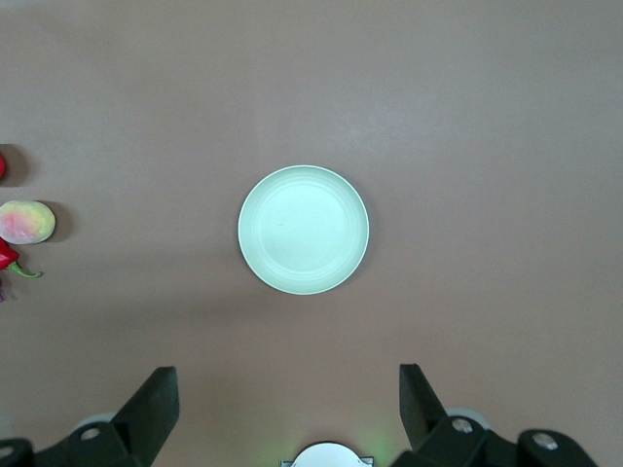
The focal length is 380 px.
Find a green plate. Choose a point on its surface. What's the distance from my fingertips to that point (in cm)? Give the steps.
Where the fingertips would meet: at (288, 372), depth ≈ 16.4 cm
Green plate: at (304, 230), depth ≈ 66.8 cm
Ahead = object depth − fingertip depth = 66.8 − 16.4 = 50.4 cm
Right of the fingertips ≈ -0.6 cm
Down from the fingertips ≈ -6.8 cm
Distance = √(ahead² + right² + down²) = √(50.4² + (-0.6)² + (-6.8)²) = 50.9 cm
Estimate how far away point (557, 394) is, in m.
0.72
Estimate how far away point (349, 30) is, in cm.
62.2
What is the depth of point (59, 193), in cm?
65.9
